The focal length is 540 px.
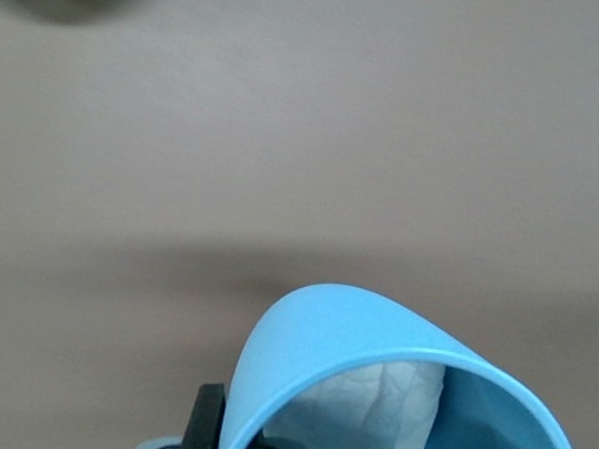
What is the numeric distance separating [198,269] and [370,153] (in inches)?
5.05

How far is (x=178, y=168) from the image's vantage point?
32.2 cm

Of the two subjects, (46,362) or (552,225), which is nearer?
(46,362)

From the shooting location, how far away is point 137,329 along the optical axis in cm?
33.1

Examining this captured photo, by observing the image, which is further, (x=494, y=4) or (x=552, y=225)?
(x=552, y=225)

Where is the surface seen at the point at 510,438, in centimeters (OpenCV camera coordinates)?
(5.7, 5.8, 15.1)

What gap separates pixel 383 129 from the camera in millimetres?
334

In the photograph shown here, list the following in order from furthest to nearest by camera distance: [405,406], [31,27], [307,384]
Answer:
[31,27] → [405,406] → [307,384]

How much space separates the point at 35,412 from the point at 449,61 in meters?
0.34

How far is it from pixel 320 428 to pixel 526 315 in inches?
9.31

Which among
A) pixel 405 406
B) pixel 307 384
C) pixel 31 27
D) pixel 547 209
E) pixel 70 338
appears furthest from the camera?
pixel 547 209

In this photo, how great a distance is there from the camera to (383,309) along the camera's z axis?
0.570 ft

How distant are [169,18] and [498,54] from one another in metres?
0.20

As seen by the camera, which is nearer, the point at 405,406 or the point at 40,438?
the point at 405,406

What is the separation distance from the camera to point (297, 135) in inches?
12.91

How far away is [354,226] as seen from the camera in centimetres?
33.9

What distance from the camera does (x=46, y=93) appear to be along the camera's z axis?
308mm

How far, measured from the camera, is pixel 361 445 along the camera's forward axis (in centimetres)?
17.0

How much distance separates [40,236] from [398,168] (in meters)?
0.22

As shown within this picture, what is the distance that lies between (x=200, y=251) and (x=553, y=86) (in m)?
0.24

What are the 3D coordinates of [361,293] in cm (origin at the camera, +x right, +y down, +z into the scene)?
(2.3, 2.6, 20.9)

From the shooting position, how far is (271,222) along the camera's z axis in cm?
33.2

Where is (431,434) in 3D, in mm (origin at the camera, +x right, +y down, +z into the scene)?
(43, 68, 179)
